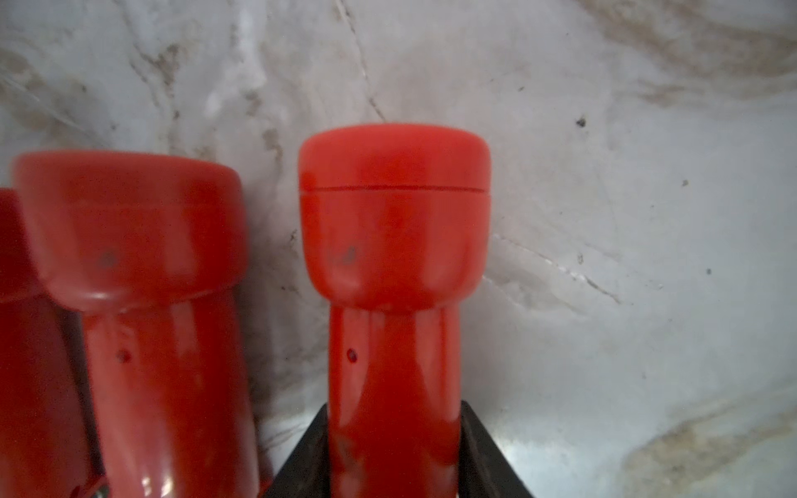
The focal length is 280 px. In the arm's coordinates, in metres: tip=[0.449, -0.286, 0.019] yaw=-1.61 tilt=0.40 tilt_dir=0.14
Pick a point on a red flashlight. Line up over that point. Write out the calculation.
Red flashlight: pixel (394, 448)
Going straight down, the gripper lands at: (395, 408)
Gap right in the picture ~ 0.003 m
Gap up in the picture ~ 0.012 m (as if seen from straight overhead; perspective puts the point's pixel below the landing spot)
Picture right, in the arm's axes = (cos(yaw), sin(yaw)) = (cos(-1.61), sin(-1.61)) = (-0.039, -0.999)
Picture up, in the arm's axes = (-sin(yaw), cos(yaw)) = (0.999, -0.039)
Move = gap right * picture right + gap up * picture up = 0.003 * (-0.039, -0.999) + 0.012 * (0.999, -0.039) = (0.012, -0.003) m
New position = tip + move = (0.449, -0.286) + (0.012, -0.003) = (0.461, -0.289) m
Distance to move = sqrt(0.012**2 + (-0.003)**2) = 0.012 m
Already lined up (within 0.02 m)? 0.012 < 0.02, so yes
